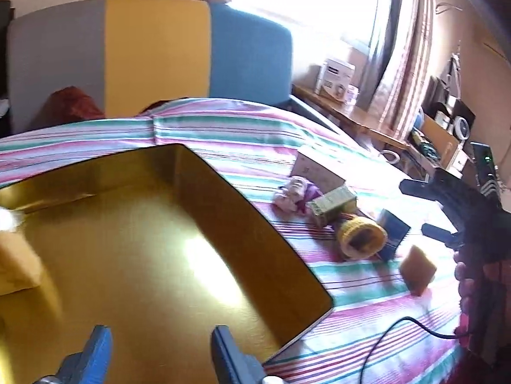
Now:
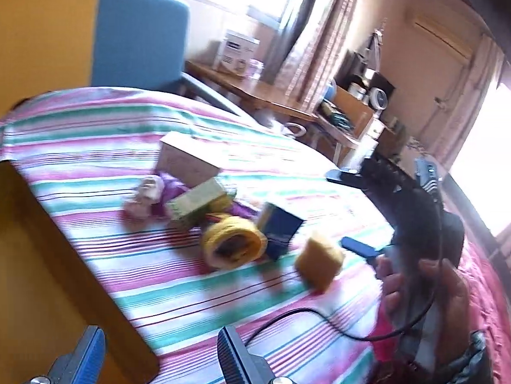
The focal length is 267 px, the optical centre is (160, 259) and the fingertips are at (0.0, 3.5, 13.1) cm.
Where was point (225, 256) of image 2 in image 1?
[355, 248]
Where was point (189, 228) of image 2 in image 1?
[323, 226]
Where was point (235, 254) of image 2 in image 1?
[363, 246]
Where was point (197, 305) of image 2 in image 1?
[335, 284]
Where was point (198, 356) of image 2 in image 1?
[336, 322]
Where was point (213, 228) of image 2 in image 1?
[347, 223]
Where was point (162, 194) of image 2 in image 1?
[305, 193]
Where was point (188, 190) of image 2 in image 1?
[322, 194]
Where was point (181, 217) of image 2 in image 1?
[321, 213]
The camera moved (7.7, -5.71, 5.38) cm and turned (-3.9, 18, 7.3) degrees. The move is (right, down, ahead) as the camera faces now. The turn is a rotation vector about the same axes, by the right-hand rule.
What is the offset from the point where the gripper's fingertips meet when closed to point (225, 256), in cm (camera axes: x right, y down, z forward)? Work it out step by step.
Match in image 1: (355, 248)
Lens distortion: too large to triangulate
Depth ≈ 26.9 cm
Right of the camera ≈ 6.7 cm
Down from the camera ≈ -0.3 cm
Offset = (right, down, depth) - fingertips = (6.7, -0.3, 26.9) - (0.0, 3.5, 13.1) = (6.7, -3.8, 13.8) cm
Between the fingers? no
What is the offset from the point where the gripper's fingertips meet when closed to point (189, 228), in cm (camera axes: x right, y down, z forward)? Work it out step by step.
Match in image 1: (323, 226)
Lens distortion: too large to triangulate
Depth ≈ 31.0 cm
Right of the camera = (x - centre x) * depth / focal length = (189 - 160) * 31.0 / 267 = 3.4 cm
Down from the camera = (y - centre y) * depth / focal length = (228 - 259) * 31.0 / 267 = -3.6 cm
Offset = (right, down, depth) - fingertips = (3.4, -3.6, 31.0) - (0.0, 3.5, 13.1) = (3.4, -7.1, 17.9) cm
Between the fingers? no
